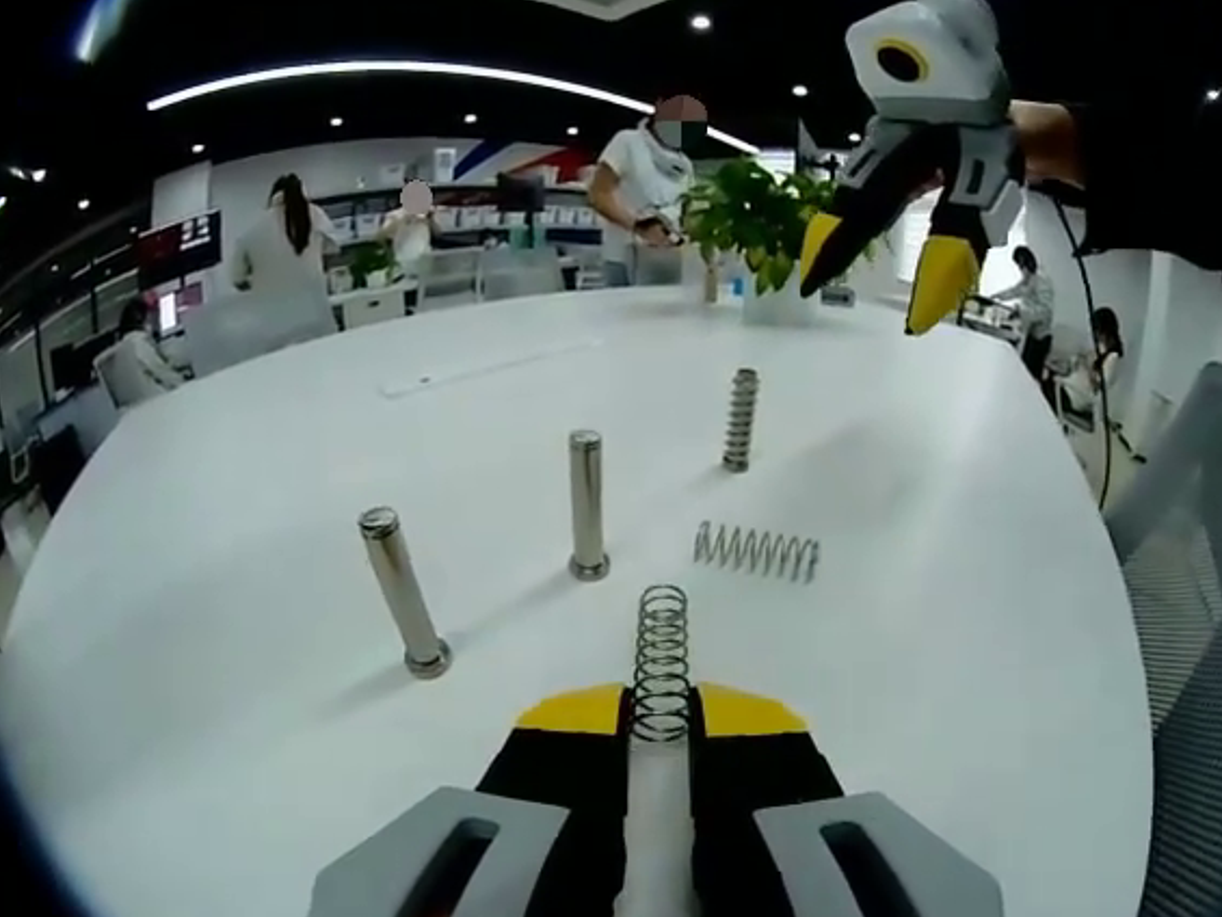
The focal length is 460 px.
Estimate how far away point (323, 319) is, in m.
0.942
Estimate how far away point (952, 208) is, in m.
0.151
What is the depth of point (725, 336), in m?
0.659
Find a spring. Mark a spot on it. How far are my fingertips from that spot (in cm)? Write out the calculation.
Where the fingertips would meet: at (680, 691), depth ~ 11.6 cm
Spring: at (738, 548), depth ~ 20.0 cm
Forward = object depth - fingertip depth = 20.0 - 11.6 = 8.4 cm
Right of the fingertips ~ 2.8 cm
Down from the fingertips ~ -2.7 cm
Straight-line distance = sqrt(forward**2 + right**2 + down**2) = sqrt(8.4**2 + 2.8**2 + (-2.7)**2) = 9.3 cm
